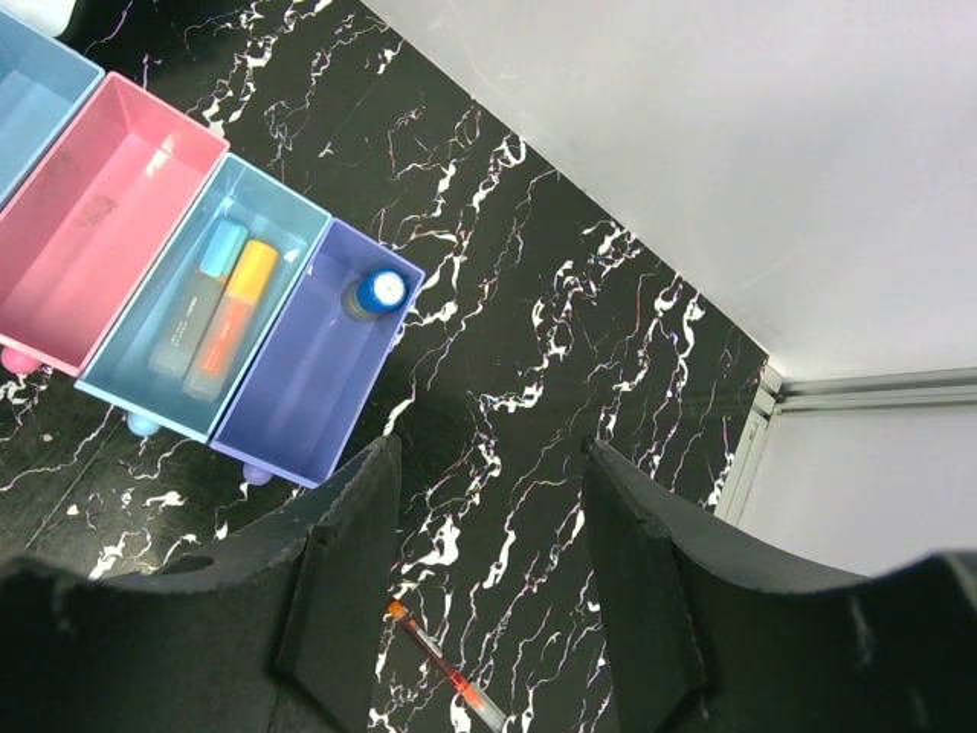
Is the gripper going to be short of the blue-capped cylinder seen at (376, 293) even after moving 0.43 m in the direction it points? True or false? False.
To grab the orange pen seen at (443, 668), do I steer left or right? Left.
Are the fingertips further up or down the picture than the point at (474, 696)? Up.
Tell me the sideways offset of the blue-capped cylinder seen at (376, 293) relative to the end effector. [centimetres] Left 7.9 cm.
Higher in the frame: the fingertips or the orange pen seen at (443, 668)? The fingertips.
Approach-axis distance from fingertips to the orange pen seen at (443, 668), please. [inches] 1.8 in.
